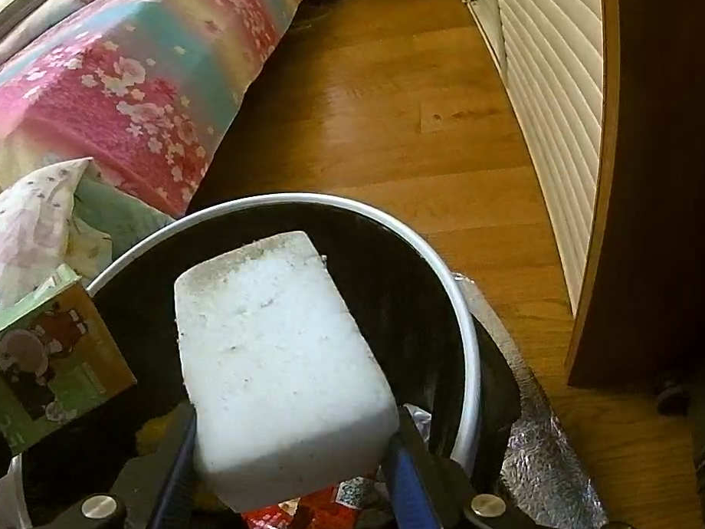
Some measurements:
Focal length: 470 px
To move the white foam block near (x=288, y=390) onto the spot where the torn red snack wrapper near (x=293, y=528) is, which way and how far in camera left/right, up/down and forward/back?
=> 0.002 metres to the right; 0.084 metres down; 0.090 metres forward
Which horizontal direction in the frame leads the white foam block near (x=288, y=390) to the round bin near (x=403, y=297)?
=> right
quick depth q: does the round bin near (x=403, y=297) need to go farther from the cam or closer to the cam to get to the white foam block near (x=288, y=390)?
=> closer
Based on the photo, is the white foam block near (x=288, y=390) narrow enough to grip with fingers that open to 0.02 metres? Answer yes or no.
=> no
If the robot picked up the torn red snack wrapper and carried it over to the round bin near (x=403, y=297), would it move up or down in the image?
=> up
